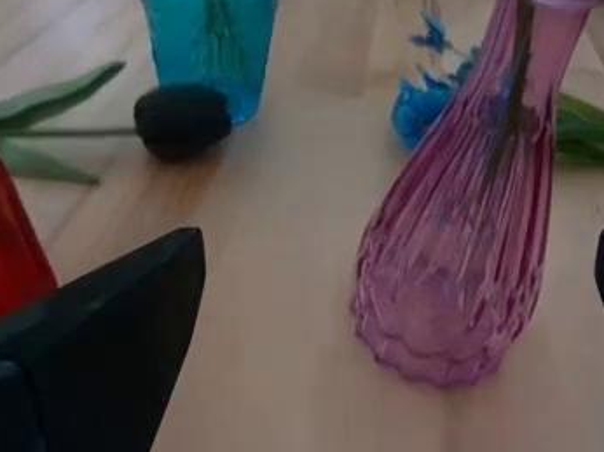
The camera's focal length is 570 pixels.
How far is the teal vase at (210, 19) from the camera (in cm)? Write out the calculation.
Real size: about 6.3 cm
Edge pixels: (143, 8), (270, 29)
Size in the image = sqrt((270 - 143)^2 + (29 - 8)^2) = 129 px
Distance = focal length * real size / size in the image = 570 * 6.3 / 129 = 27.8 cm
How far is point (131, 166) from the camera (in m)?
0.28
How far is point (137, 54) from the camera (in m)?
0.36
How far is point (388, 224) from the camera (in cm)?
19.1
